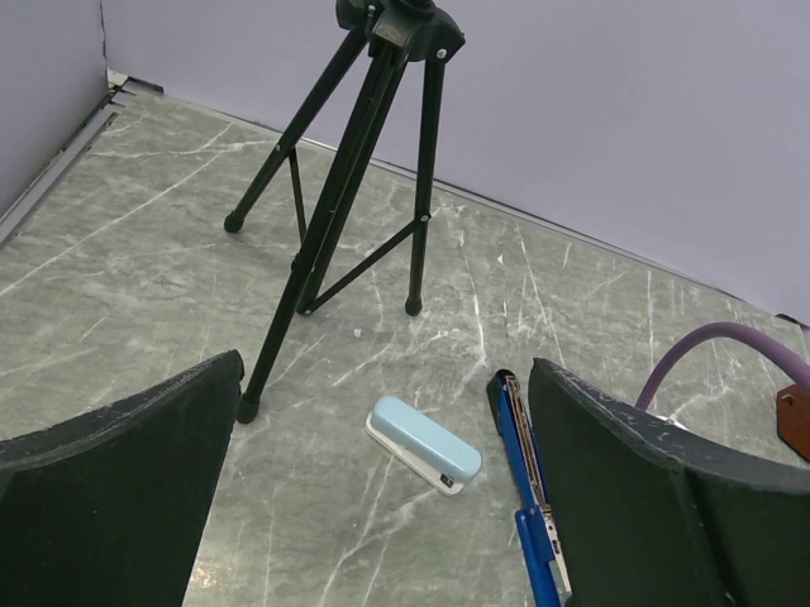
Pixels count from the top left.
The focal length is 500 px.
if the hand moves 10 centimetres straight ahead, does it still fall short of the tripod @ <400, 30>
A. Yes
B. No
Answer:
A.
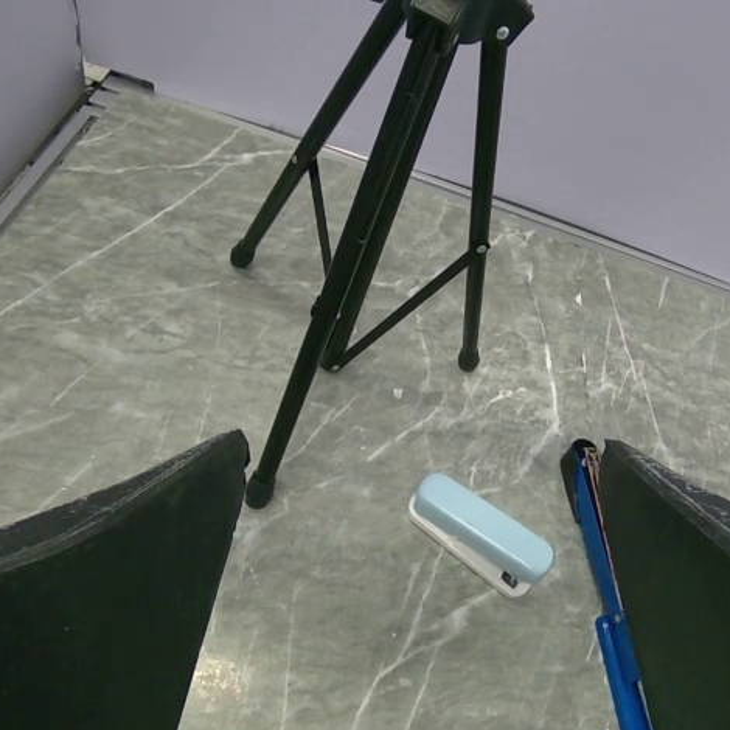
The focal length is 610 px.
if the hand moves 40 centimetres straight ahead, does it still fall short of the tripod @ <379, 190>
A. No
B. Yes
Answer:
A.
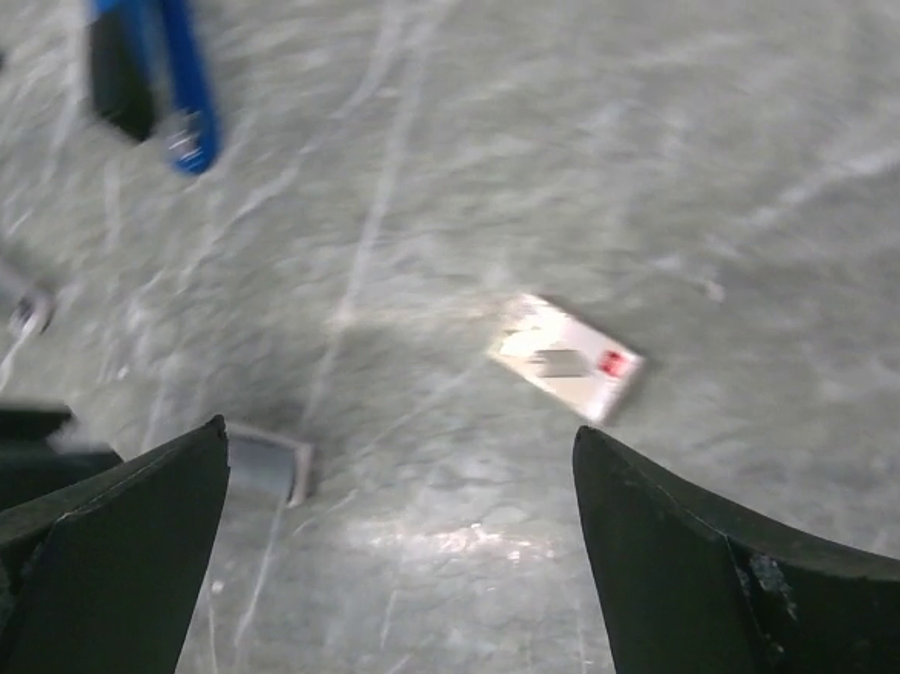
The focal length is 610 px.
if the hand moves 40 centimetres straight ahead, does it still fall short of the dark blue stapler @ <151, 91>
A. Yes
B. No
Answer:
B.
